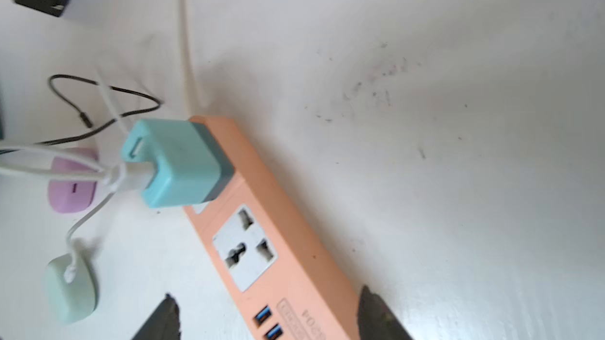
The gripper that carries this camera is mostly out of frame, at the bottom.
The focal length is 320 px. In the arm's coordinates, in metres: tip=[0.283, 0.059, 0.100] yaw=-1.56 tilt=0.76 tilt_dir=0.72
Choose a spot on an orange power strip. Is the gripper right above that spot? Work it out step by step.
Orange power strip: pixel (301, 250)
Spot straight below the gripper: (358, 249)
Offset right in the picture ≈ -0.024 m
Offset up in the picture ≈ 0.000 m
Picture right, in the arm's axes = (cos(yaw), sin(yaw)) = (cos(-1.56), sin(-1.56)) = (0.011, -1.000)
Picture up, in the arm's axes = (-sin(yaw), cos(yaw)) = (1.000, 0.011)
Move = offset right · picture right + offset up · picture up = -0.024 · (0.011, -1.000) + 0.000 · (1.000, 0.011) = (0.000, 0.024) m
Target = tip + move = (0.283, 0.059) + (0.000, 0.024) = (0.283, 0.083) m
Distance to move = √(0.000² + 0.024²) = 0.024 m
Lined up (within 0.02 m)? 0.024 ≥ 0.02, so no
